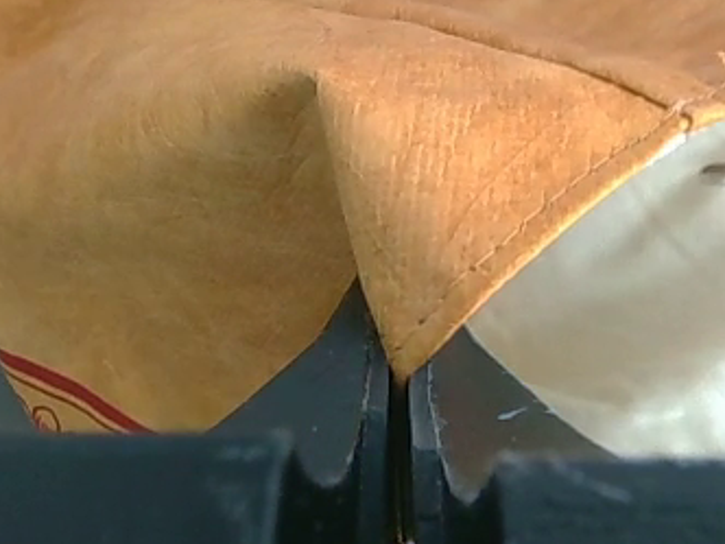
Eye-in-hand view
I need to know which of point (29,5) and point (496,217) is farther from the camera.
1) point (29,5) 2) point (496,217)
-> 1
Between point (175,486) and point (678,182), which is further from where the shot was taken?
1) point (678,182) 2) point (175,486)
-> 1
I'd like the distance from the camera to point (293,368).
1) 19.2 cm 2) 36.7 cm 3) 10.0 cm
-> 3
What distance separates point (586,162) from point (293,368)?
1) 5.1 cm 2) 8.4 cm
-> 1
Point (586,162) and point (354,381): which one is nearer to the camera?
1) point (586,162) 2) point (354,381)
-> 2
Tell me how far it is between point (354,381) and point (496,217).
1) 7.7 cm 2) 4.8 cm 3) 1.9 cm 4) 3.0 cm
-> 4
